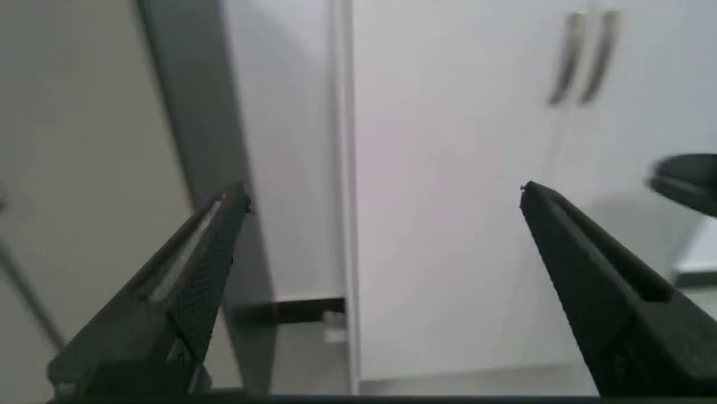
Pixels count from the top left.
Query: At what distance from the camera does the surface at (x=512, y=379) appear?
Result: 72.6 centimetres from the camera.
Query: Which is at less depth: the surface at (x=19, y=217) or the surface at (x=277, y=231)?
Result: Going with the surface at (x=19, y=217).
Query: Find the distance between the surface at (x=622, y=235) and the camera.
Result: The camera is 52.2 centimetres from the surface at (x=622, y=235).
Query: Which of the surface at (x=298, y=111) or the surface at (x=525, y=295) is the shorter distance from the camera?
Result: Should be the surface at (x=525, y=295).
